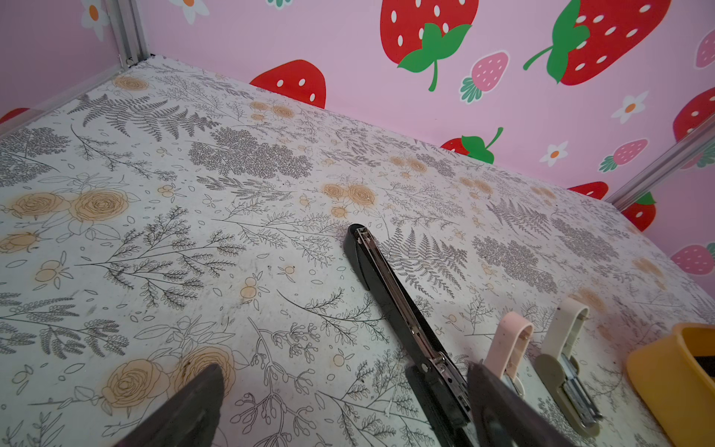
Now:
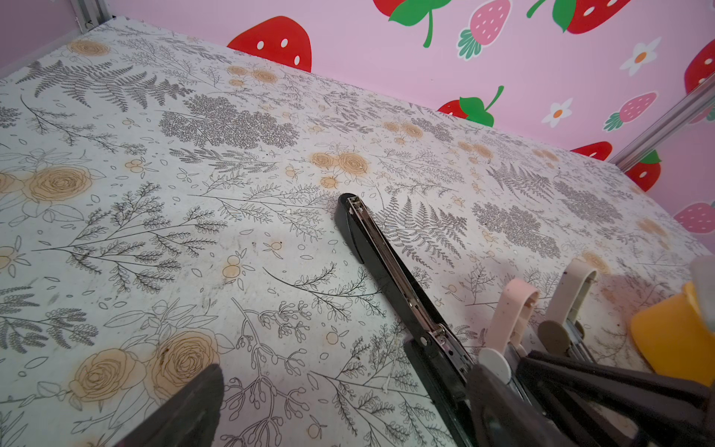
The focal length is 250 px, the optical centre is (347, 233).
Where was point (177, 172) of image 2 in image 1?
[203, 198]
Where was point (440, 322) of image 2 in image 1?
[440, 350]
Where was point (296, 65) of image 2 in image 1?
[312, 102]
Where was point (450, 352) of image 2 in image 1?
[449, 380]
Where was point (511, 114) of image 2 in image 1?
[510, 152]
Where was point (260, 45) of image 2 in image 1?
[280, 83]
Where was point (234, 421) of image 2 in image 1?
[246, 434]
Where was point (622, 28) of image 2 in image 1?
[610, 82]
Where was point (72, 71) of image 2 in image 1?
[115, 104]
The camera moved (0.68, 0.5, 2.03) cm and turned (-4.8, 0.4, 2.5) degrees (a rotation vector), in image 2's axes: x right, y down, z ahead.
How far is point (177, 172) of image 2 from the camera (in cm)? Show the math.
Same point in image 1: (203, 198)
Lens distortion: small
Without the rotation = (203, 198) rotated by (4.8, -0.4, -2.5) degrees = (197, 183)
Disparity in x = 197 - 177 = 20 px
Pixels from centre = 197 - 347 = -150 px
Depth = (focal length * move right - pixels from centre * move ahead) / disparity = (250 * 0.68 - (-150) * 2.03) / 20 = (170 - (-304.5)) / 20 = 474.5 / 20 = 23.7 cm
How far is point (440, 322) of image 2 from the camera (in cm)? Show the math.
Same point in image 1: (440, 350)
Lens distortion: small, but non-square pixels can throw off triangulation
Estimated depth ~ 19.4 cm
